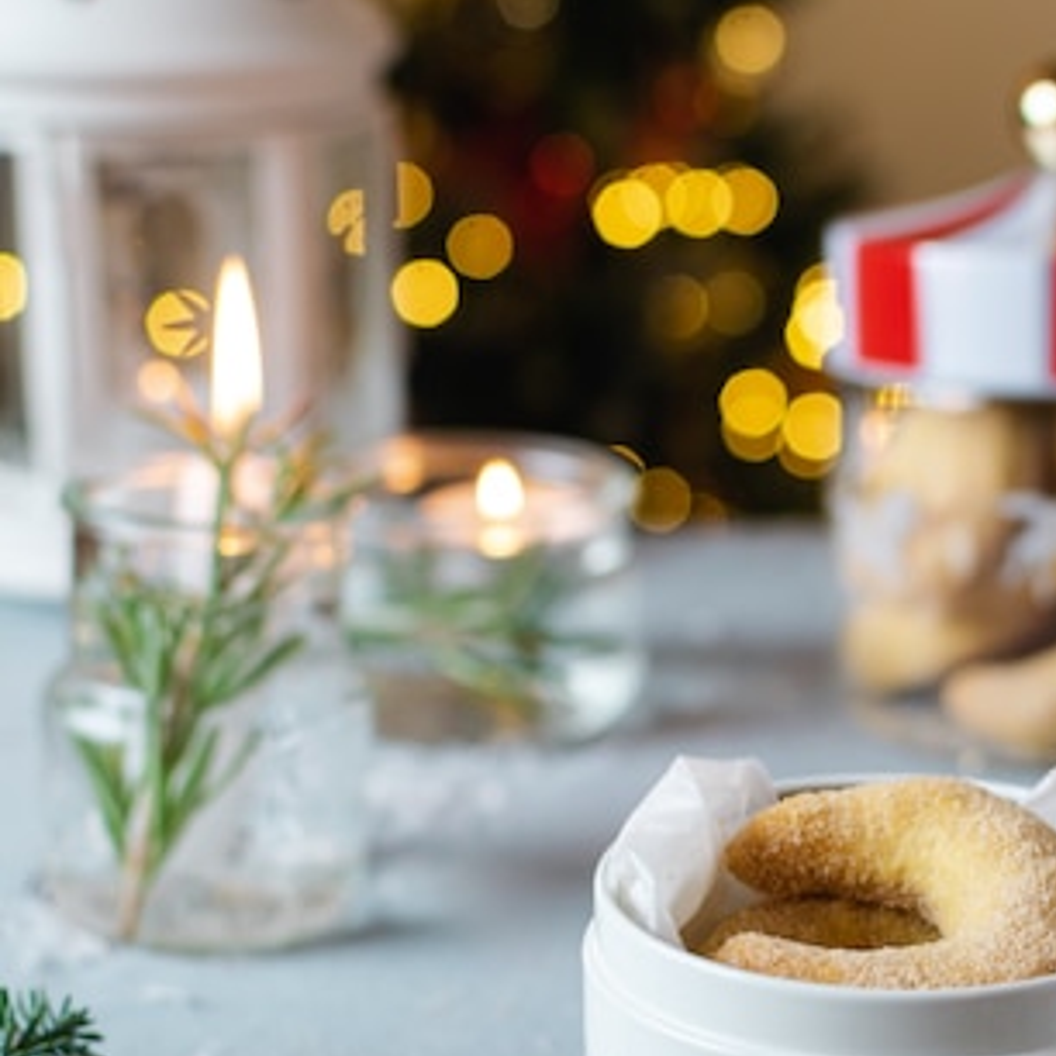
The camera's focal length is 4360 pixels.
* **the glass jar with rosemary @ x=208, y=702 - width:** 6.4 cm
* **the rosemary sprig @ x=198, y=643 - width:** 3.9 cm
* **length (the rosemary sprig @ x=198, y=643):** 10.5 cm
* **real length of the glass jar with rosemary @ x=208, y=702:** 10.4 cm
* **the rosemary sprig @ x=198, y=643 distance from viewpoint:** 86.0 cm
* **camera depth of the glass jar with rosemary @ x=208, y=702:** 85.8 cm
